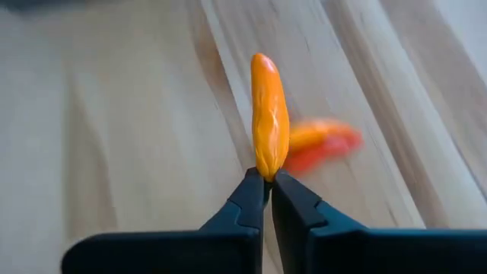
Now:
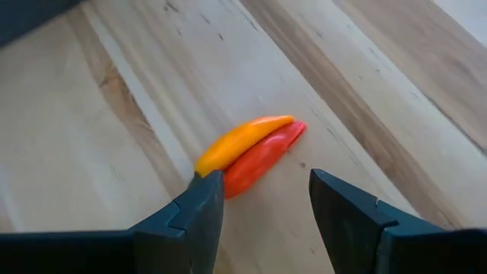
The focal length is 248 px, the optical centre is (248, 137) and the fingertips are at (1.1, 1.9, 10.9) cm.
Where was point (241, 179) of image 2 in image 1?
[304, 165]
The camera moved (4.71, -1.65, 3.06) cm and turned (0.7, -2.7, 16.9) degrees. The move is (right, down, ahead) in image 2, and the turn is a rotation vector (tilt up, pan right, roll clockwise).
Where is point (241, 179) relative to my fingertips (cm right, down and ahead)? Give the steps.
In image 1: (304, 165)
Lens distortion: small
Without the rotation = (304, 165) rotated by (-0.7, 2.7, -16.9) degrees = (323, 149)
Disparity in x = 323 - 241 = 82 px
Pixels from centre = 323 - 248 = 75 px
Depth = (focal length × move right - pixels from centre × move ahead) / disparity = (248 × 4.71 - 75 × 3.06) / 82 = (1168.08 - 229.5) / 82 = 938.58 / 82 = 11.4 cm
Right of the camera = (x - centre x) × depth / focal length = (241 - 248) × 11.4 / 248 = -0.3 cm
Down from the camera = (y - centre y) × depth / focal length = (179 - 137) × 11.4 / 248 = 1.9 cm
Offset = (right, down, depth) - fingertips = (-0.3, 1.9, 11.4) - (1.1, 1.9, 10.9) = (-1.4, 0.0, 0.5) cm
Between the fingers? maybe
